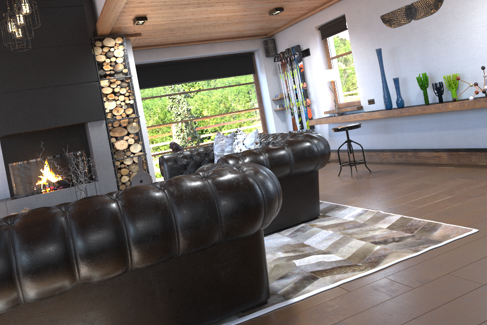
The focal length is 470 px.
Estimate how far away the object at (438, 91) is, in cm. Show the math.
Edge pixels: (437, 82), (440, 103)
Physical span ≈ 26.5 cm
Span in the image = √((440 − 437)² + (103 − 82)²) = 21 px
Distance = focal length × physical span / span in the image = 470 × 26.5 / 21 = 593.1 cm
